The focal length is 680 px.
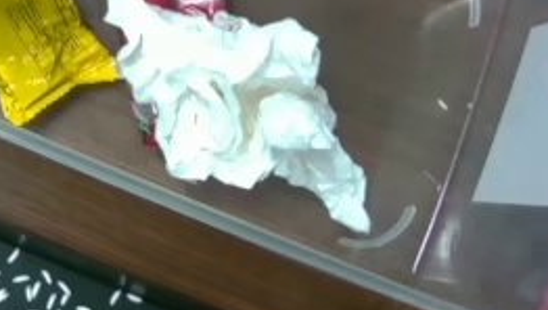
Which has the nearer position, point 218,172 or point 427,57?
point 218,172

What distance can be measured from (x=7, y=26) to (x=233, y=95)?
0.09 meters

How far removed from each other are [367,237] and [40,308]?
14.4 centimetres

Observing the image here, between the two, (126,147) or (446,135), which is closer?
(126,147)

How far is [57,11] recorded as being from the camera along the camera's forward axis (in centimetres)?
25.9

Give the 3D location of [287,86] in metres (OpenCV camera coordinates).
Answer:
(0.004, -0.024, 0.249)

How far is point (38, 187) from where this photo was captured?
0.27m

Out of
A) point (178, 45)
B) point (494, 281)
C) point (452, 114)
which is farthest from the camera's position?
point (452, 114)

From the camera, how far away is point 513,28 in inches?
13.10

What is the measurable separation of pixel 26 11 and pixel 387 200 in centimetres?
17.6

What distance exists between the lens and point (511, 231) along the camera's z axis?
0.901 feet

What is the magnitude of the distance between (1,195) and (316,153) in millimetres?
129

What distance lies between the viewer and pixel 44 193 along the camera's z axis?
273 mm

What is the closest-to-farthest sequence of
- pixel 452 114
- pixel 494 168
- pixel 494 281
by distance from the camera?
pixel 494 281, pixel 494 168, pixel 452 114

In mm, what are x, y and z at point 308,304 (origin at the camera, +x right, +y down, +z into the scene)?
(13, 65, 303)

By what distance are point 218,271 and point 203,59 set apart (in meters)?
0.10

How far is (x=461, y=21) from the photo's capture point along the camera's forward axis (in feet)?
1.11

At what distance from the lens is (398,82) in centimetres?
32.5

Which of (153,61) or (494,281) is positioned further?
(494,281)

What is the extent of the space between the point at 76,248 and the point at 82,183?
0.089 feet

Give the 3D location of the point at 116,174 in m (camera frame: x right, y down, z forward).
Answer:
(-0.046, 0.006, 0.192)

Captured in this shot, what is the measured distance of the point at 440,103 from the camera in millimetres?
330

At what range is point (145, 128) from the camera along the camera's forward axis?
0.26 meters
